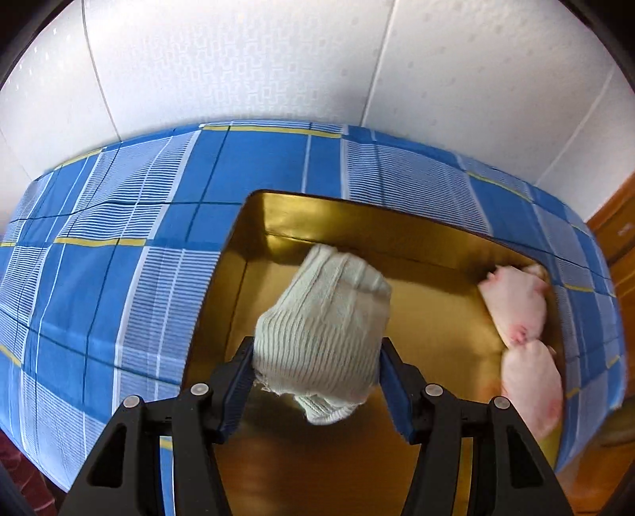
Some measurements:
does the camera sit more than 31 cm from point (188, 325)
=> Nope
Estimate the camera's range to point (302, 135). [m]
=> 0.266 m
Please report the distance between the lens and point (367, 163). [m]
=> 0.261 m
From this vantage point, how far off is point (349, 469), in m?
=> 0.126 m
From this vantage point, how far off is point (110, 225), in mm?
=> 185 mm
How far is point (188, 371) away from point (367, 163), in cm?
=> 27.0 cm
